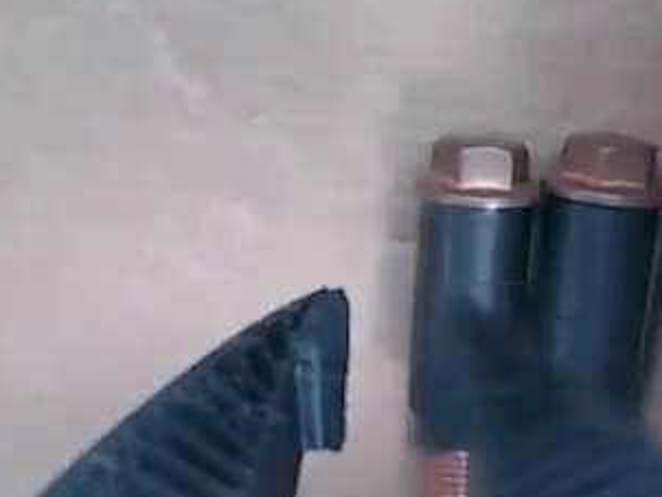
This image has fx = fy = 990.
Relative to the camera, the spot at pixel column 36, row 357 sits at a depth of 7.7 inches.
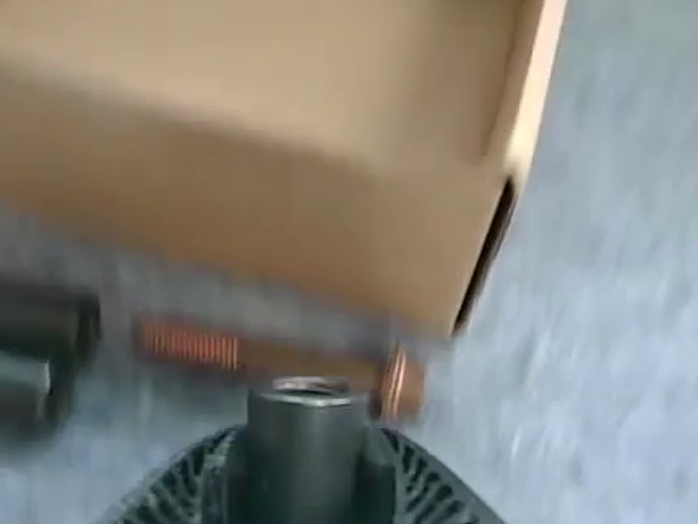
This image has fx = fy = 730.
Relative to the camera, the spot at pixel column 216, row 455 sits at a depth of 4.5 inches.
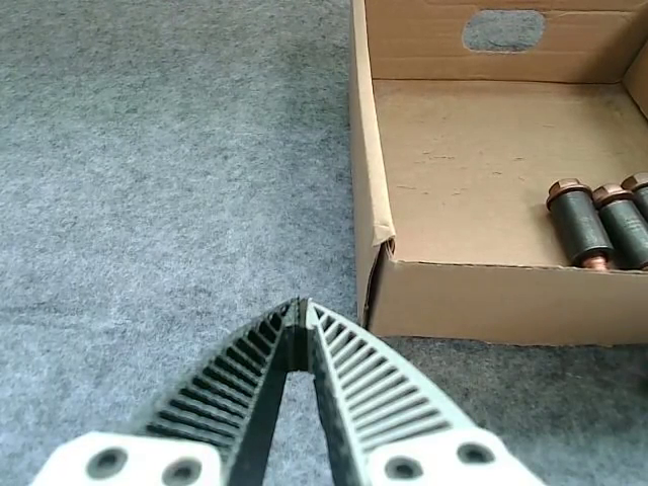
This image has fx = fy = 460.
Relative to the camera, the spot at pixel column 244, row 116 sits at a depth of 11.0 inches.
